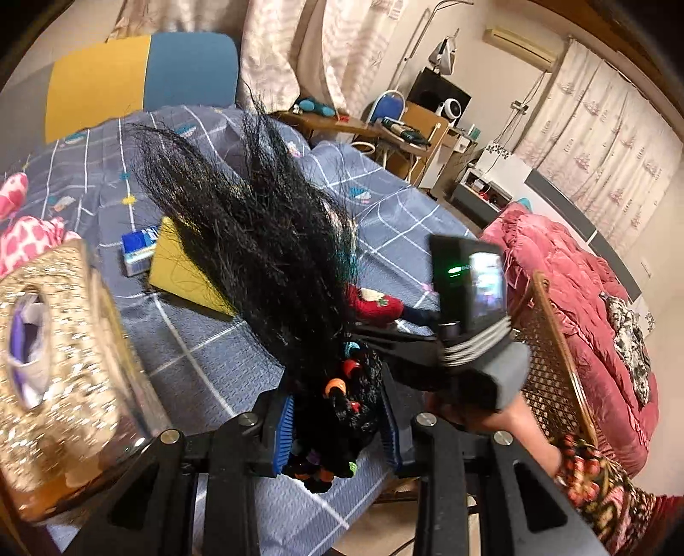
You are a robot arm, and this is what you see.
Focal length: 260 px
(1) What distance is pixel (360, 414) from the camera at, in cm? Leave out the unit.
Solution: 8.7
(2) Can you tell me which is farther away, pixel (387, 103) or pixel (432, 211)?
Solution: pixel (387, 103)
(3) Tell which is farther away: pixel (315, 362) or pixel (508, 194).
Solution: pixel (508, 194)
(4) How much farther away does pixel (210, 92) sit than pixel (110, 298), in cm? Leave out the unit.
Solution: 54.8
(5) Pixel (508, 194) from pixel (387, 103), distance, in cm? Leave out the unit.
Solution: 156.4
